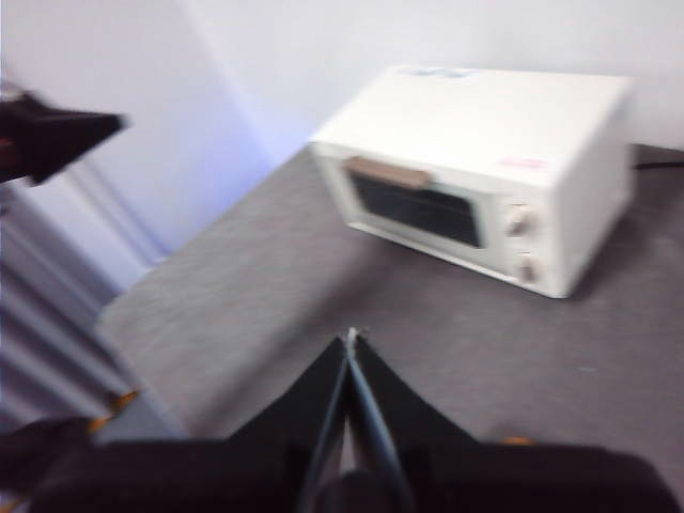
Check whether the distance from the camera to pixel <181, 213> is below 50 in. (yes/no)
No.
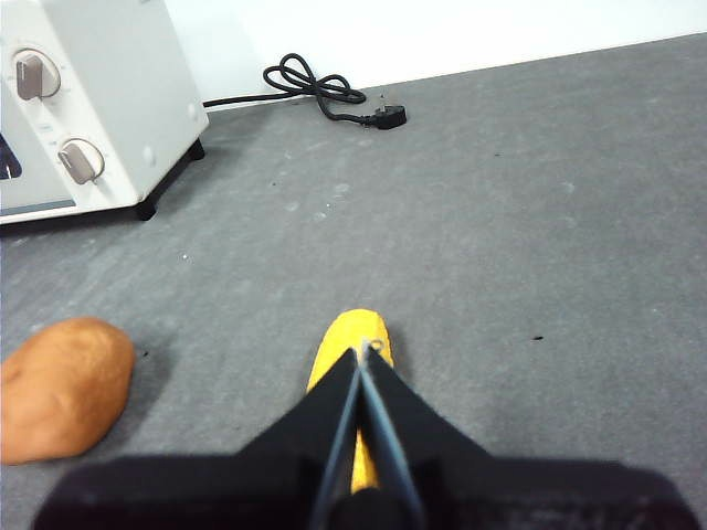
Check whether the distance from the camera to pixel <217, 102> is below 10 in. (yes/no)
No.
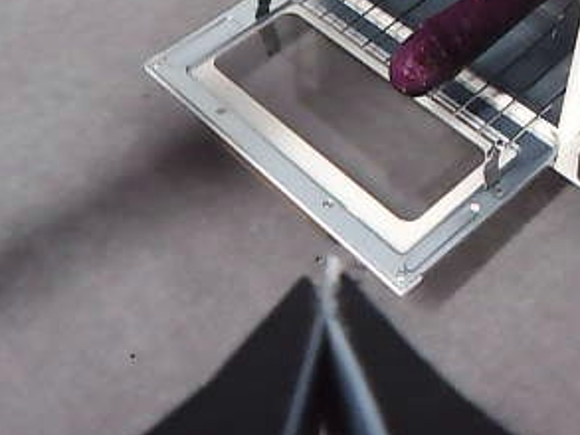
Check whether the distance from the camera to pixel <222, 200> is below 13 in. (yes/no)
No.
